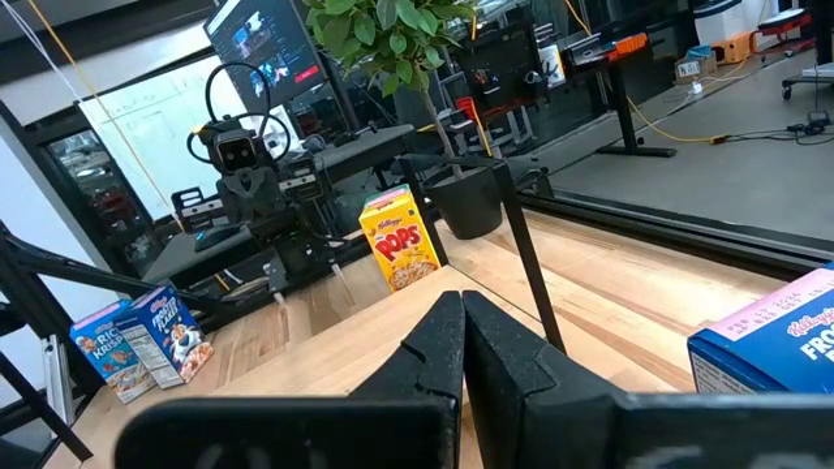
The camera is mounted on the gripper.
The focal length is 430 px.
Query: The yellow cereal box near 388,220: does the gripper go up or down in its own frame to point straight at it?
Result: down
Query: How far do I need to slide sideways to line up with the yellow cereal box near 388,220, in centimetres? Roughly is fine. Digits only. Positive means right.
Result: -6
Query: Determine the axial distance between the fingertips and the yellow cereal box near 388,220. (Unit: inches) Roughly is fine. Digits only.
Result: 16
